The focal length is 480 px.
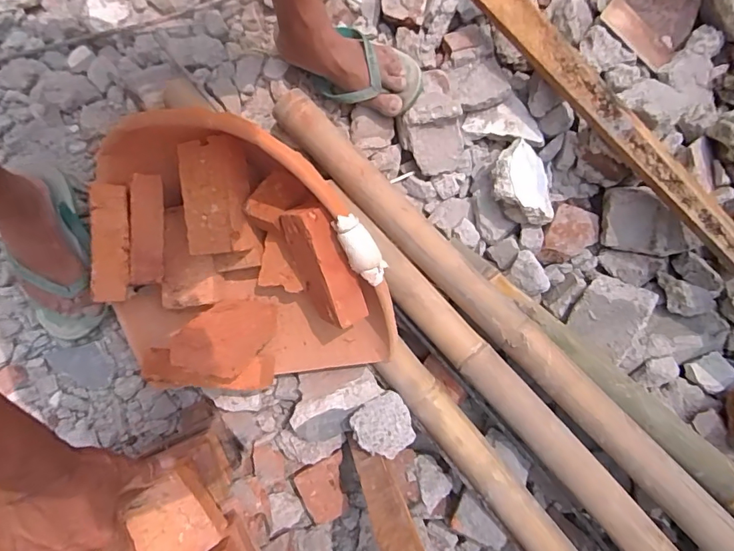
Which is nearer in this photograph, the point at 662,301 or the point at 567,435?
the point at 567,435

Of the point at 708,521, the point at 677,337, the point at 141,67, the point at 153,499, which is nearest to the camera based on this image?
the point at 153,499

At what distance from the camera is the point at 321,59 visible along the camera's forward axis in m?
0.728

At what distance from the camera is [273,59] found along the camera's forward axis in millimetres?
838

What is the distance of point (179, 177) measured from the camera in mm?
693

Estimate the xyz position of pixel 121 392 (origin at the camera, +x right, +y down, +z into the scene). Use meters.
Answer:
(-0.364, 0.174, 0.738)

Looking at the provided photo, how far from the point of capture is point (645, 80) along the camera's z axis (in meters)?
0.769

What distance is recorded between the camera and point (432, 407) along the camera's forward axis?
26.02 inches

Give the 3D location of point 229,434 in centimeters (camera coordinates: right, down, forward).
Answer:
(-19.5, 22.7, 69.9)

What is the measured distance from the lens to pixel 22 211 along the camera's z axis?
2.268 ft

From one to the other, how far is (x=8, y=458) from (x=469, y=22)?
886 mm

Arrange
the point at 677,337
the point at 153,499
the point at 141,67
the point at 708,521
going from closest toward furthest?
the point at 153,499
the point at 708,521
the point at 677,337
the point at 141,67

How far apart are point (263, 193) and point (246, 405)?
0.308 meters

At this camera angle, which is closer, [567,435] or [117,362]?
[567,435]

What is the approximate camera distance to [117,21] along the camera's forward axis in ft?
2.819

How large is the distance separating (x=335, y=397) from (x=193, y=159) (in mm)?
385

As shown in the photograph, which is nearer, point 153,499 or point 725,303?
point 153,499

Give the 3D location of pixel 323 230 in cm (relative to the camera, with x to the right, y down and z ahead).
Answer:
(-5.2, -5.4, 58.0)

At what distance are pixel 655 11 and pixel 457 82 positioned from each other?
0.357 m

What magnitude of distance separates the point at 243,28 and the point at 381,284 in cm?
56.0

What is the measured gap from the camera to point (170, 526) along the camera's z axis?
18.05 inches

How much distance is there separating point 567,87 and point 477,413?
1.733 feet

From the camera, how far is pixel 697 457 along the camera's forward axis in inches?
24.88
